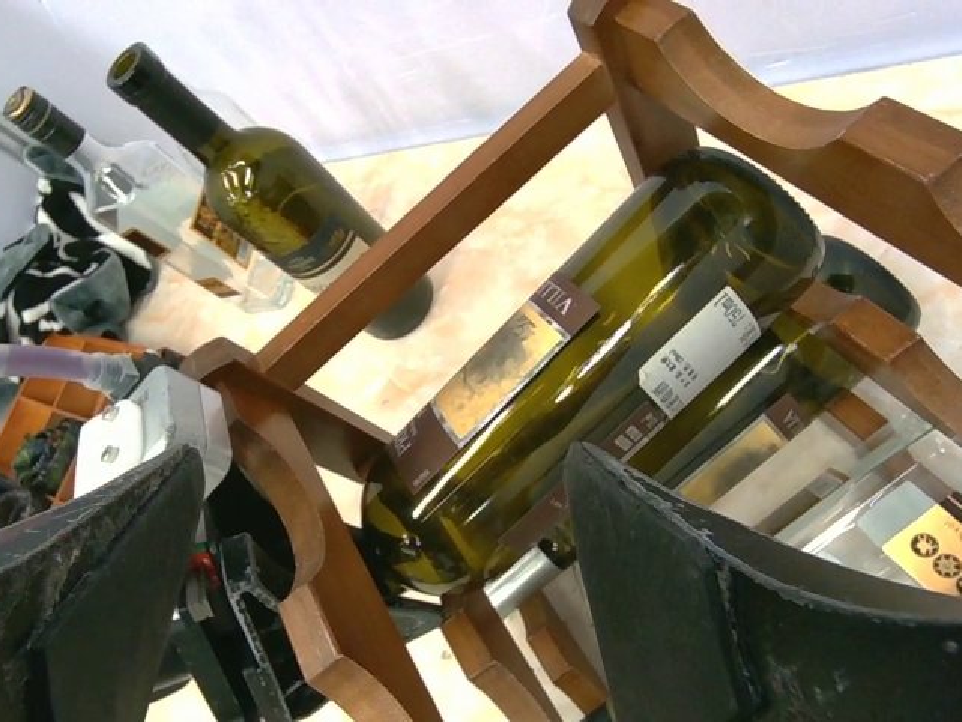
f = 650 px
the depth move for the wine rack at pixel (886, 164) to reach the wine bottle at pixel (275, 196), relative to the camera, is farther
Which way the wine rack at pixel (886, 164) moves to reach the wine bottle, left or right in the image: left.
